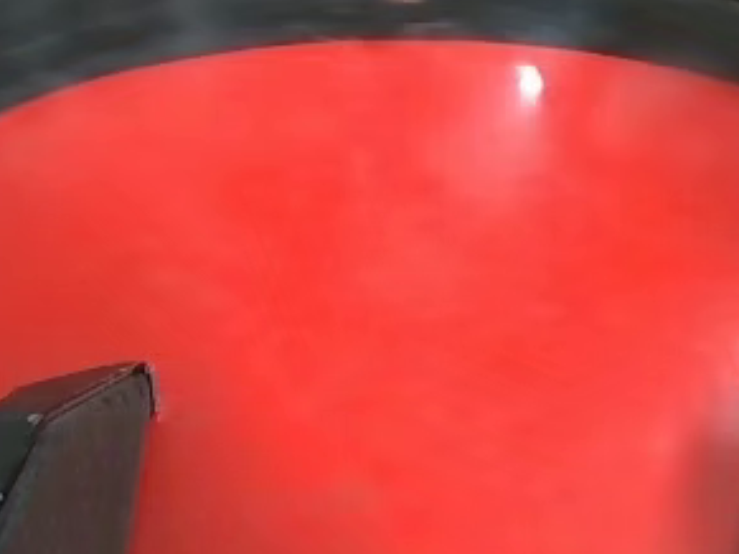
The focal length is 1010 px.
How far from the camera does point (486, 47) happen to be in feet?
0.420

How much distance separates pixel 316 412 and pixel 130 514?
21mm

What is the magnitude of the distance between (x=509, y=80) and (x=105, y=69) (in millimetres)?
50

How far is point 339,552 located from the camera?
0.322 feet

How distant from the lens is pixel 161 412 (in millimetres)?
104

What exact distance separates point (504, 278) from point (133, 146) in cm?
4.7

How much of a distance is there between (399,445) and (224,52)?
56 millimetres

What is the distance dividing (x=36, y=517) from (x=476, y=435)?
0.160 feet

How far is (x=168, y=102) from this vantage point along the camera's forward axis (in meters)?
0.125

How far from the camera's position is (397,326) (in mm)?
111

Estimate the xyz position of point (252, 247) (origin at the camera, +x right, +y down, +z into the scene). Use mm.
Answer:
(-13, -3, 117)

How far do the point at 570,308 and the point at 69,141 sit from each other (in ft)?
0.205

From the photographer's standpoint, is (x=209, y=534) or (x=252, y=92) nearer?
(x=209, y=534)

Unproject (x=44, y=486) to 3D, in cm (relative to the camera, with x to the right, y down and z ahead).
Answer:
(-2.3, 1.5, 7.3)

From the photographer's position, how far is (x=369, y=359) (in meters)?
0.109

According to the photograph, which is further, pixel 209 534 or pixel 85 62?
pixel 85 62

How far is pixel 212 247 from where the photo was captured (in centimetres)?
11.6

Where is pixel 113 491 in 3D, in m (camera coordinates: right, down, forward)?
(-0.023, 0.019, 0.091)

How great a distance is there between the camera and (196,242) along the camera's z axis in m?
0.117

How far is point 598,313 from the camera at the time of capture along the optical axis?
0.112 m

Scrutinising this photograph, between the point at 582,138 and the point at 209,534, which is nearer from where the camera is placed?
the point at 209,534
